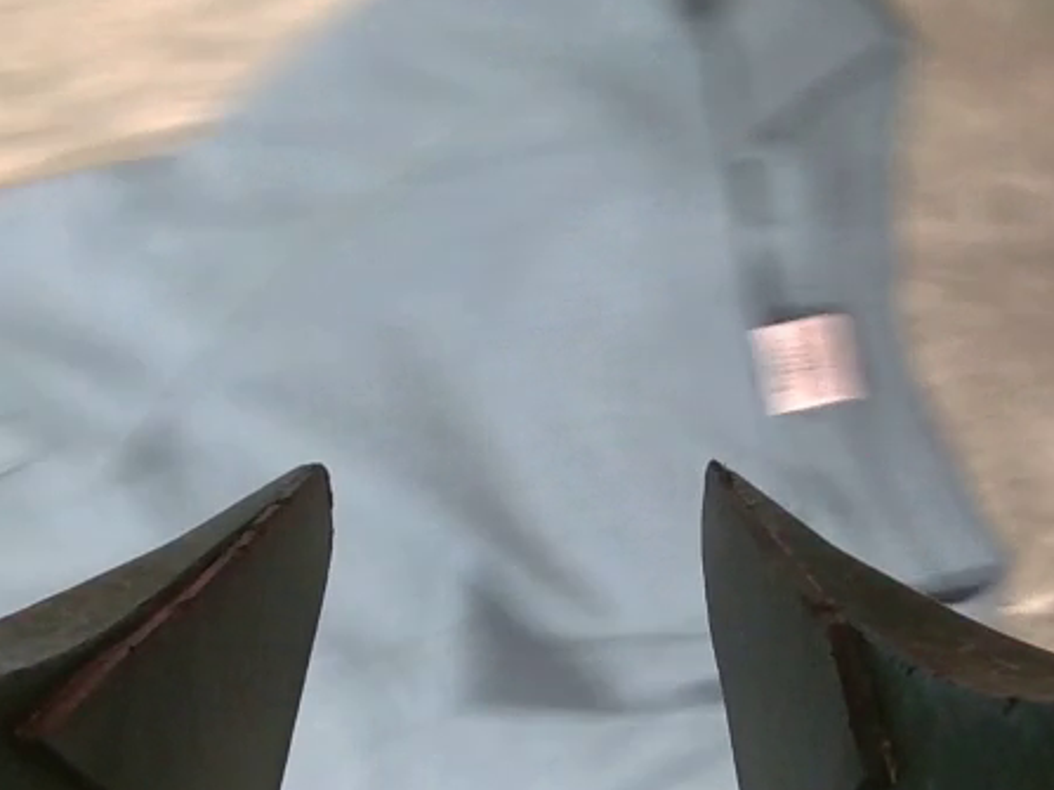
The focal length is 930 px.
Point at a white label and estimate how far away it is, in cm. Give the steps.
Location: (805, 359)
Opposite edges: (755, 374), (857, 353)
Span in the image = √((857 − 755)² + (374 − 353)²) = 104 px
Real span ≈ 2.9 cm
Distance = focal length × real span ÷ span in the image = 930 × 2.9 ÷ 104 = 25.9 cm
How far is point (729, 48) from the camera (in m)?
0.256
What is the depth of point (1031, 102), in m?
0.245
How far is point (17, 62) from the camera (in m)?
0.296
